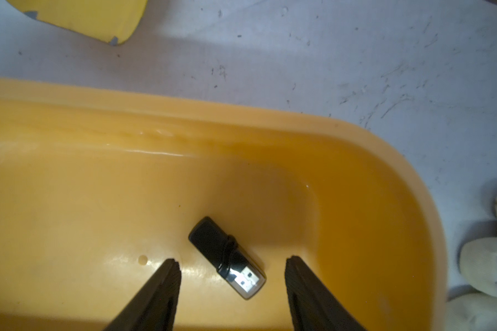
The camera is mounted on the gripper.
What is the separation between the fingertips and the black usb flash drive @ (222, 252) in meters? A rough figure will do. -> 0.02 meters
